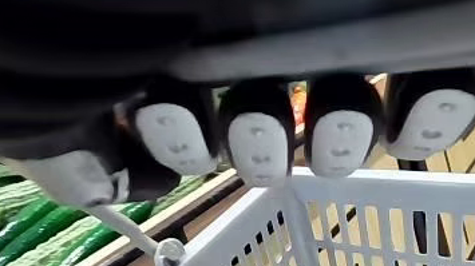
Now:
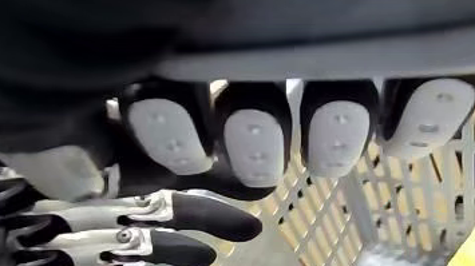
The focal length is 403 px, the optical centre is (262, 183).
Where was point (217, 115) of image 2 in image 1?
on the gripper
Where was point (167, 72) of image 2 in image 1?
on the gripper
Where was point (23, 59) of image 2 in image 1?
on the gripper
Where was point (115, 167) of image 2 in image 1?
on the gripper
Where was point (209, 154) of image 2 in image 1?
on the gripper
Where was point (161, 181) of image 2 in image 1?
on the gripper
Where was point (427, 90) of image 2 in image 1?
on the gripper
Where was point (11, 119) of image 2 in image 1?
on the gripper
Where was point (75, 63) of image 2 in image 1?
on the gripper
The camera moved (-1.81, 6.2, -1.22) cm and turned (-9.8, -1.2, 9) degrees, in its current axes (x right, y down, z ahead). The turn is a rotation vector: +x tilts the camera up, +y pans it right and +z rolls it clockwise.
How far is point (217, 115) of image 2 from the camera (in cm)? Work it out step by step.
In image 1: it moves with the camera, so can't triangulate
Estimated depth ≈ 8.5 cm
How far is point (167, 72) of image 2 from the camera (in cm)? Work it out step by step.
In image 1: it moves with the camera, so can't triangulate
Estimated depth ≈ 7.2 cm
